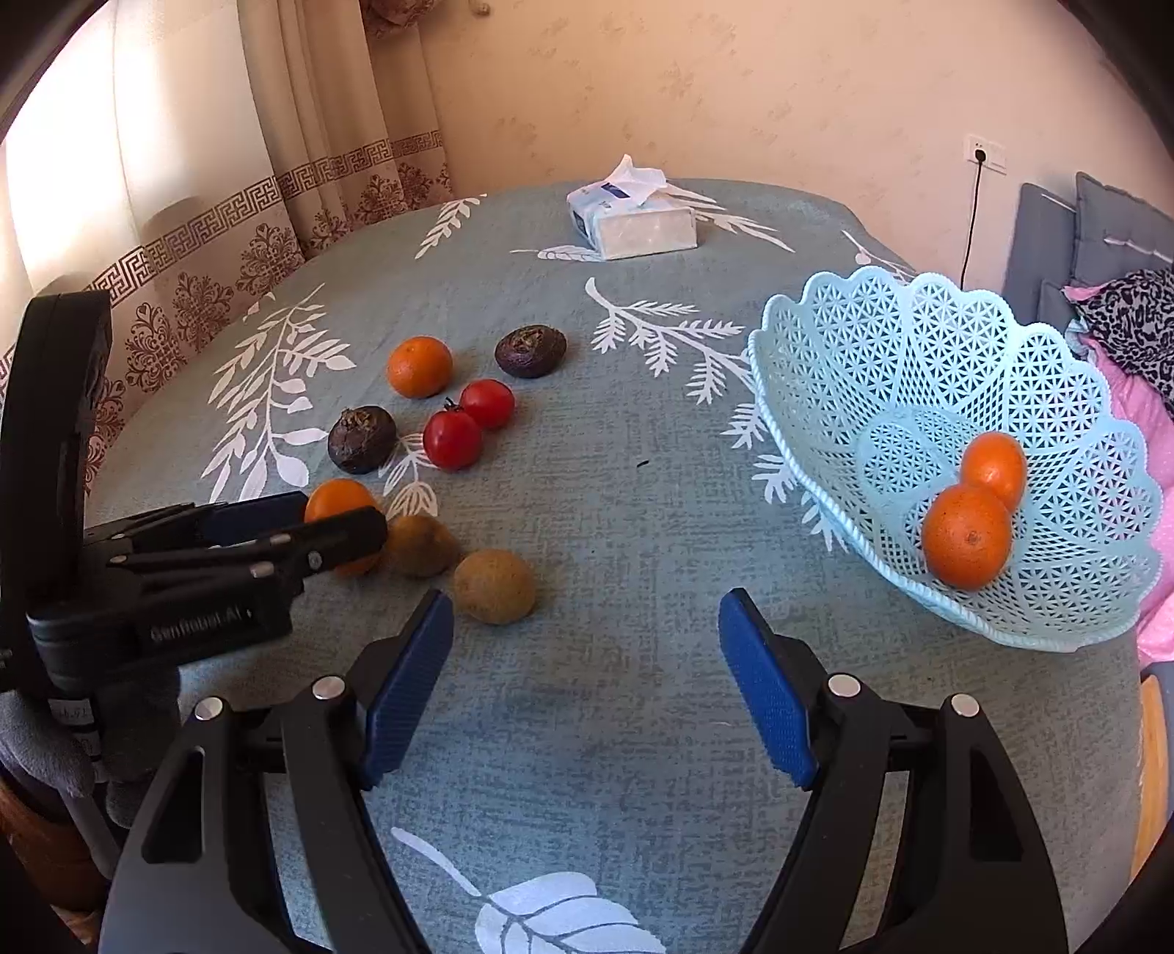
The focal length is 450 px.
Which of the two, the small brownish fruit at column 495, row 588 or the smaller orange at column 422, row 362, is wider in reality?
smaller orange
Can you tell me if the light blue lattice basket at column 878, row 379 is right or left of the small brownish fruit at column 495, row 588 in this shot?
right
Ignoring left and right, is the smaller orange at column 422, row 362 up or down from the small brownish fruit at column 495, row 588 in the picture?
up
If the robot picked up the small brownish fruit at column 495, row 588 and carried it to the smaller orange at column 422, row 362, would that object end up farther from the camera or closer to it than where it started?
farther
